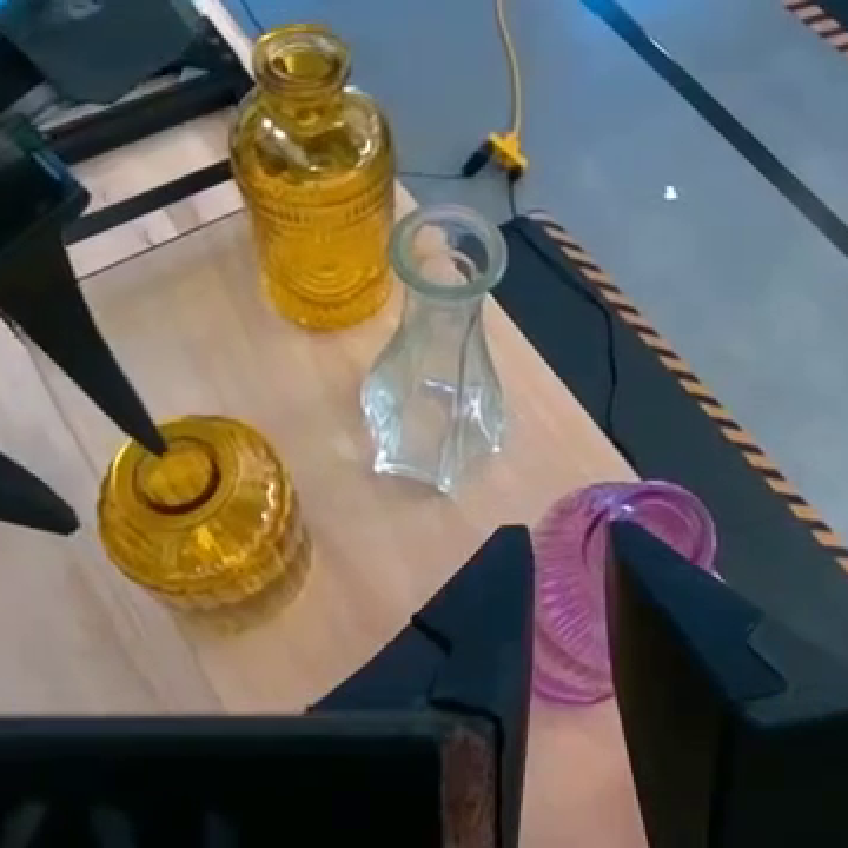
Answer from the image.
If the yellow vase seen at 312,144 and the pink ribbed vase seen at 663,507 swapped places, which one would move leftward in the picture, the yellow vase seen at 312,144 or the pink ribbed vase seen at 663,507? the pink ribbed vase
If the picture were mirrored top-to-bottom, would the pink ribbed vase seen at 663,507 then sit nearer the top edge than the yellow vase seen at 312,144? yes
Suppose the yellow vase seen at 312,144 is slid to the right in the camera's view while the gripper stays still. Relative to the gripper, is the yellow vase seen at 312,144 moving away from it or toward it? toward it
Rejecting the object shown lower in the frame, which of the pink ribbed vase seen at 663,507 or the yellow vase seen at 312,144 would be chosen? the yellow vase
